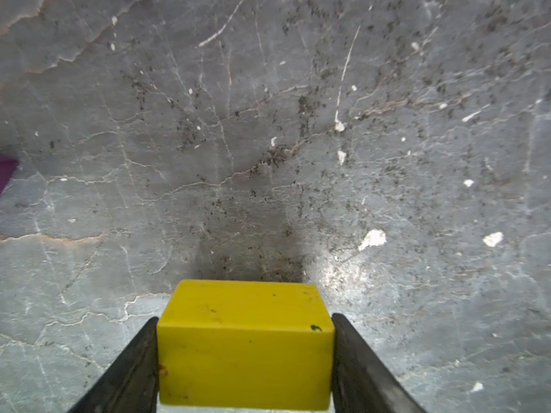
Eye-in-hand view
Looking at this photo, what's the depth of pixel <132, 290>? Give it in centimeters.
around 11.9 cm
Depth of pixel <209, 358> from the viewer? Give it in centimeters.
around 7.8 cm
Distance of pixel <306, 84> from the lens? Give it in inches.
around 4.1 in
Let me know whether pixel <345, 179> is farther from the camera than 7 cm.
yes
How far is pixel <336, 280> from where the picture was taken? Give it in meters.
around 0.124 m
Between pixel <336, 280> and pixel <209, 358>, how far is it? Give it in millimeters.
around 68 mm
